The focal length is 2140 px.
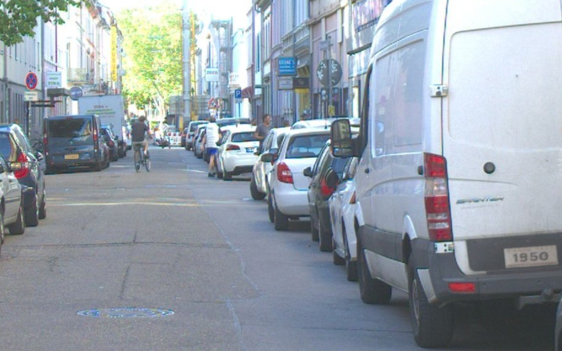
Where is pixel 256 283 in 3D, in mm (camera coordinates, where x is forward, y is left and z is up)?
(20356, 240, -1024)

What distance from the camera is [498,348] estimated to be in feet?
50.2

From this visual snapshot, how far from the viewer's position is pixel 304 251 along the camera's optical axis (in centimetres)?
2592

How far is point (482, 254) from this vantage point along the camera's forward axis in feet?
46.0

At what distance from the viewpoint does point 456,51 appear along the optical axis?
14045 millimetres

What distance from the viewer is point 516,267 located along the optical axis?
13.9 metres

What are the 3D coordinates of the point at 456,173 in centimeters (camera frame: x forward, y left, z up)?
(1403, -115, 1)

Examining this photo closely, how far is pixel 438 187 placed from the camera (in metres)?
14.2

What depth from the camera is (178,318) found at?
16.6 m

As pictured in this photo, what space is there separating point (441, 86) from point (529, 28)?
2.25 feet

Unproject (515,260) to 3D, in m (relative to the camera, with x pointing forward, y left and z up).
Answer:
(13.97, -1.52, -0.55)

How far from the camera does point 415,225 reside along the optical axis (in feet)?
51.5

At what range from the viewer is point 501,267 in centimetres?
1396
